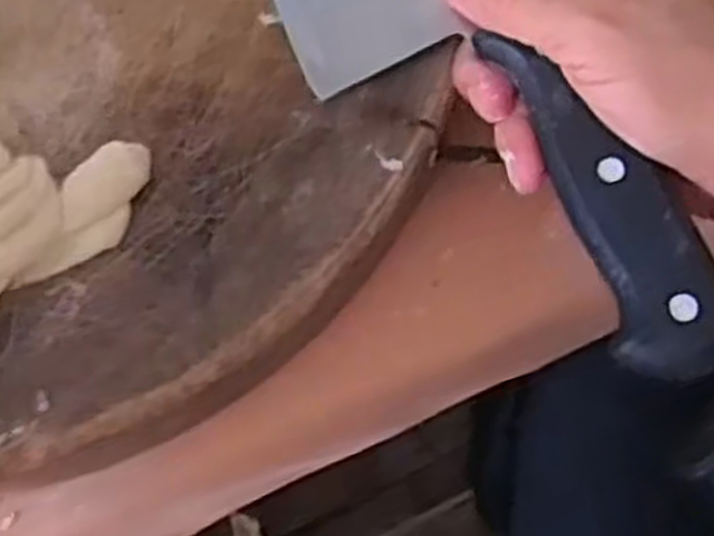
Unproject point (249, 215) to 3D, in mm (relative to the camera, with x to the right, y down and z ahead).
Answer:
(-31, -16, 293)

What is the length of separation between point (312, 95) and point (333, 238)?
0.159ft

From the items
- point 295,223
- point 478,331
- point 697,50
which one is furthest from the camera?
point 478,331

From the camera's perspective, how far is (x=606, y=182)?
0.902ft

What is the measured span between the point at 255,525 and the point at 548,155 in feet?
2.498

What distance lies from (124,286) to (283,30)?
3.79 inches

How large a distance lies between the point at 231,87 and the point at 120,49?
3.8cm

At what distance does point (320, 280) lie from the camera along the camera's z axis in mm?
288

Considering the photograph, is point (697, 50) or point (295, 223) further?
point (295, 223)

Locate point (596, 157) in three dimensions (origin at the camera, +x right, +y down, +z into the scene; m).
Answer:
(0.065, -0.031, 0.276)

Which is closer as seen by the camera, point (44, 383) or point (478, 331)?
point (44, 383)

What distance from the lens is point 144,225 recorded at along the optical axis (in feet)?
0.957

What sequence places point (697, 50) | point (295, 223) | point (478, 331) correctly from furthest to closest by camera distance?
point (478, 331) → point (295, 223) → point (697, 50)

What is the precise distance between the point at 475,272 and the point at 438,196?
0.090ft

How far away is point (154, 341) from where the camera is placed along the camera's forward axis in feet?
0.909

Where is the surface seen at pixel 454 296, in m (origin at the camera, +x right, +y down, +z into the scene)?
(0.032, 0.009, 0.336)

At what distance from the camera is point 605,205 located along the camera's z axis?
274mm

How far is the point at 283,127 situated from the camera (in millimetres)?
302

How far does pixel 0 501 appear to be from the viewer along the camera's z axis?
0.992ft

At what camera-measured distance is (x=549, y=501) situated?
0.455m

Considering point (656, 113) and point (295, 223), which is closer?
point (656, 113)

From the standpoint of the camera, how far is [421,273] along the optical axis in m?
0.334

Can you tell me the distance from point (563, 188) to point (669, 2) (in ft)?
0.188
